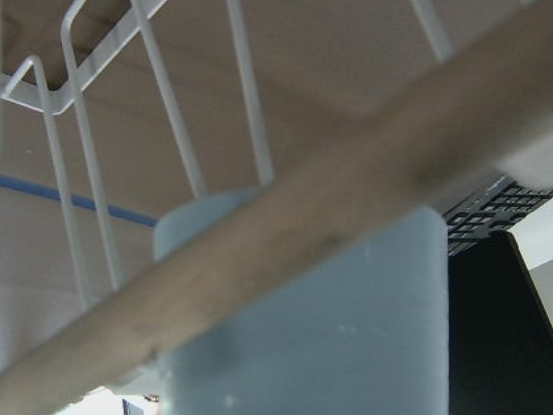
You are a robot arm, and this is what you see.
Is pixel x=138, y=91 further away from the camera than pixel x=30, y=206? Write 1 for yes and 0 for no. 0
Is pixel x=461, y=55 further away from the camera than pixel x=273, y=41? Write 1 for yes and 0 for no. 0
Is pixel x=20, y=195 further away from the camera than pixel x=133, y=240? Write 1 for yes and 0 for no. 0
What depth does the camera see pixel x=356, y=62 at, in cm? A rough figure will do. 32 centimeters
